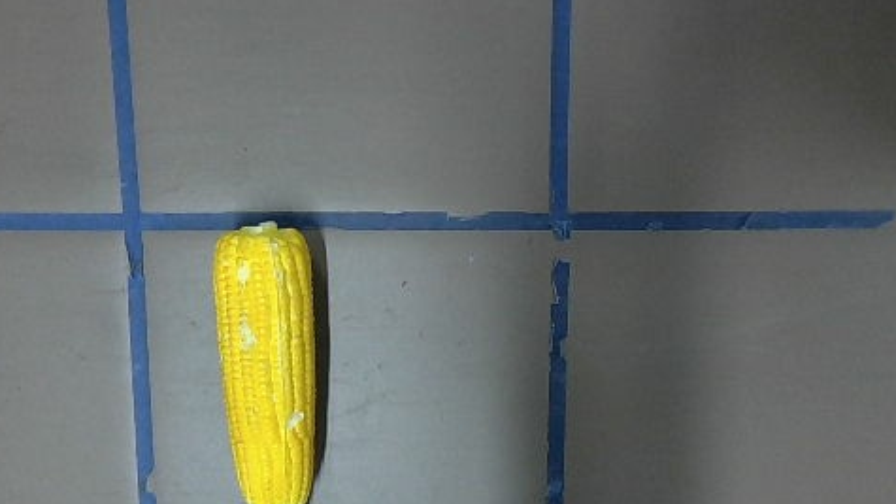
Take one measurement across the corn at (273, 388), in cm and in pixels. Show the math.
Physical size ~ 4.0 cm
Edges: (225, 391), (313, 386)
Apparent size = sqrt((313 - 225)**2 + (391 - 386)**2) = 88 px
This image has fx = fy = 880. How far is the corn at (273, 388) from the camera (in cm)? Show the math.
Distance = focal length * physical size / apparent size = 880 * 4.0 / 88 = 40.0 cm
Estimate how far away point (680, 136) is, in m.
0.411
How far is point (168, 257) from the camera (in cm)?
42.7
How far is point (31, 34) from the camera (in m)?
0.404
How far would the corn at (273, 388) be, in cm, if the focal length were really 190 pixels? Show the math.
Distance = focal length * physical size / apparent size = 190 * 4.0 / 88 = 8.6 cm
